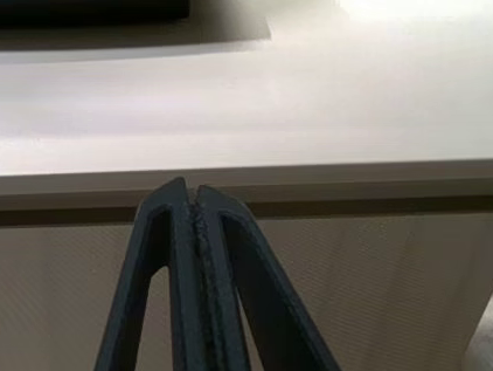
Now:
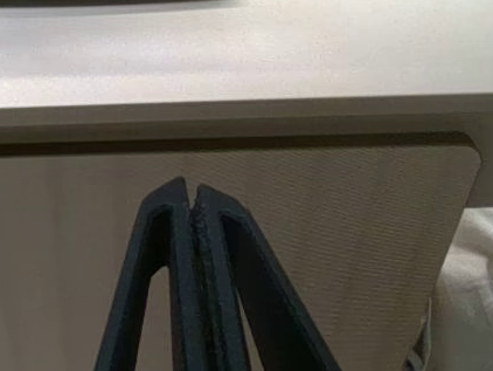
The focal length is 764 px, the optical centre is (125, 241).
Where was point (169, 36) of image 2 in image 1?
[174, 87]
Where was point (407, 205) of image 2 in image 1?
[437, 274]
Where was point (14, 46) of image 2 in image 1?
[1, 98]
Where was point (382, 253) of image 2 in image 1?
[408, 322]
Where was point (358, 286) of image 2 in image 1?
[380, 354]
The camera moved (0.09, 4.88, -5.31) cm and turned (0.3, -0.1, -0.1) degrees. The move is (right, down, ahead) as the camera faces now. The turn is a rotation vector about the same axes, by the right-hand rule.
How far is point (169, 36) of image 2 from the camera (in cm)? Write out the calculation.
In image 1: (174, 87)
Lens distortion: small
Corrected for the turn = (174, 87) rotated by (-0.3, 0.1, 0.1) degrees = (176, 91)
Shift in y = 91 − 36 = 55 px
Pixels from centre = 91 − 241 = -150 px
Depth = (focal length × move down − pixels from centre × move ahead) ÷ shift = (764 × 4.88 − (-150) × (-5.31)) ÷ 55 = (3728.32 − 796.5) ÷ 55 = 2931.82 ÷ 55 = 53.3 cm
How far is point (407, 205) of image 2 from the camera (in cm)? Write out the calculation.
In image 1: (437, 274)
Lens distortion: small
Corrected for the turn = (437, 274) rotated by (-0.3, 0.1, 0.1) degrees = (439, 279)
Shift in y = 279 − 205 = 74 px
Pixels from centre = 279 − 241 = 38 px
Depth = (focal length × move down − pixels from centre × move ahead) ÷ shift = (764 × 4.88 − 38 × (-5.31)) ÷ 74 = (3728.32 − (-201.78)) ÷ 74 = 3930.1 ÷ 74 = 53.1 cm
